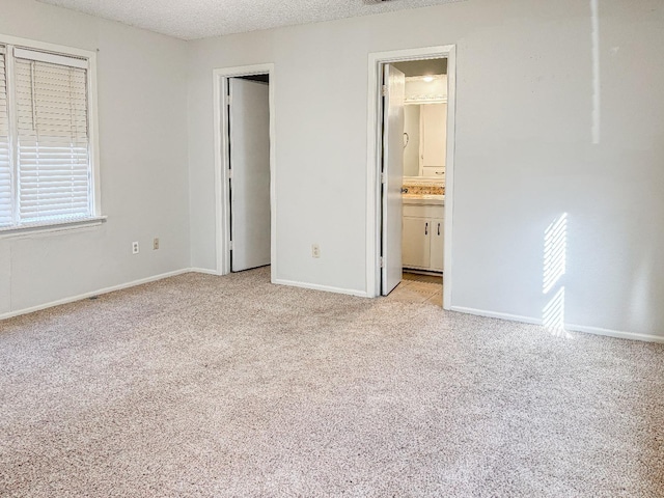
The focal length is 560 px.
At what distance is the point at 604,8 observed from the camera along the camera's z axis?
3.67 metres

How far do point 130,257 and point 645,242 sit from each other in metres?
4.24

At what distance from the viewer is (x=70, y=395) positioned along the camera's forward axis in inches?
111

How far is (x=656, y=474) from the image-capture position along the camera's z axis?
215 cm

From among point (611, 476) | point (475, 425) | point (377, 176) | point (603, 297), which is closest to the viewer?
point (611, 476)

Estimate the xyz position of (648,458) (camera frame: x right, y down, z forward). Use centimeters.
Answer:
(129, 85, 227)

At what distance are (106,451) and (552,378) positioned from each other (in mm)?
2314

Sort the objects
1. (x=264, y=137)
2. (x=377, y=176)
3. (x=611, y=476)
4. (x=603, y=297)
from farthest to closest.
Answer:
(x=264, y=137) > (x=377, y=176) > (x=603, y=297) > (x=611, y=476)

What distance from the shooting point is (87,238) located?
4.75 m

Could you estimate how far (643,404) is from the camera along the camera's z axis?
2783 mm

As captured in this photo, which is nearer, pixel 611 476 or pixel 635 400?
pixel 611 476

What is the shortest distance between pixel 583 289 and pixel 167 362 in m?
2.85

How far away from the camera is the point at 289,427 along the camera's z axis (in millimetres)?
2502

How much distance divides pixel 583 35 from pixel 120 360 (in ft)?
12.0

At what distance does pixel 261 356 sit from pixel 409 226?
299 centimetres

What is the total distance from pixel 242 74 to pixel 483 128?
2.46m

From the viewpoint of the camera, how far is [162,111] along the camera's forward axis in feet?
17.7

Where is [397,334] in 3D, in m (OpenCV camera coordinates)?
(0.46, 0.59, 3.87)

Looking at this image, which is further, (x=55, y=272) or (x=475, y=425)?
(x=55, y=272)

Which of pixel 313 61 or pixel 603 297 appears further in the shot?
pixel 313 61

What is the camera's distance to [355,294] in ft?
16.2

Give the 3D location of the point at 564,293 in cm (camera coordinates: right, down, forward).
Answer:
(167, 32, 400)

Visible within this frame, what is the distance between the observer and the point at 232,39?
5.32 m
